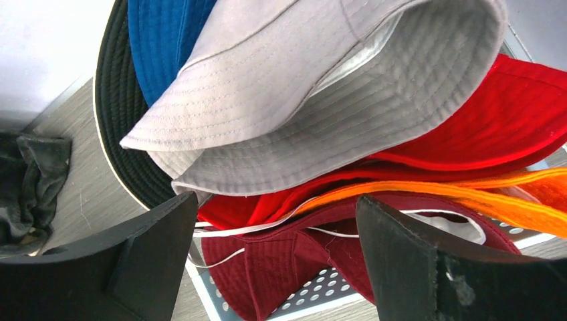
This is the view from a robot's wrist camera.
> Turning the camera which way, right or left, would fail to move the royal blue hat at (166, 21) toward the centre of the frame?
right
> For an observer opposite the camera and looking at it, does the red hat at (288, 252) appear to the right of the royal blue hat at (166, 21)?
no
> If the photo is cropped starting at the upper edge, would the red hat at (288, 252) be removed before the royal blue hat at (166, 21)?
no
